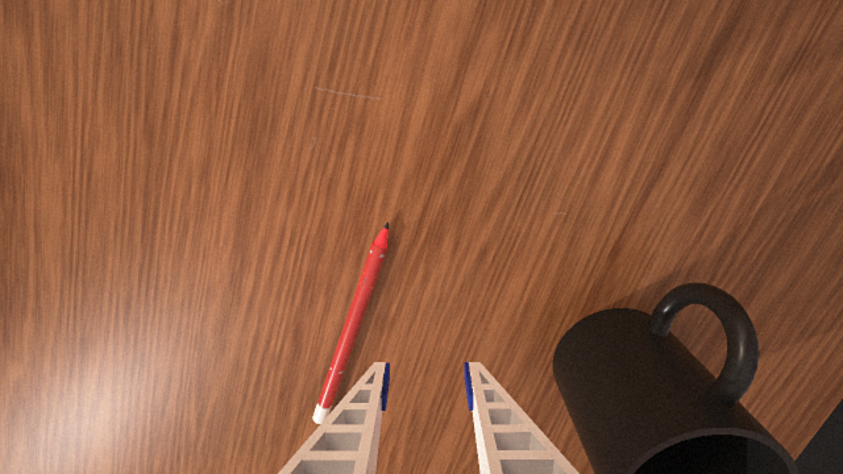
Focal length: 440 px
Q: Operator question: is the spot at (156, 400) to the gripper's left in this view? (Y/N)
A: Y
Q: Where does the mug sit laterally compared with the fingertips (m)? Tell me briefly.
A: It's 0.097 meters right.
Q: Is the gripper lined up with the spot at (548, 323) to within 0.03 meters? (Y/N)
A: N
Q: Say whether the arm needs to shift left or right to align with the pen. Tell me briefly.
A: For the pen, it's left.
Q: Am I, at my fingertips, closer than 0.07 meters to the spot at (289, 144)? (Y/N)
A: N
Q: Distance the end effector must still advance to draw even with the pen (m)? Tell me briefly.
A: 0.072 meters forward.
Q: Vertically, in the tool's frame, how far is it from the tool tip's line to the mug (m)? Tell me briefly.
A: Moving 0.017 meters down aligns it.
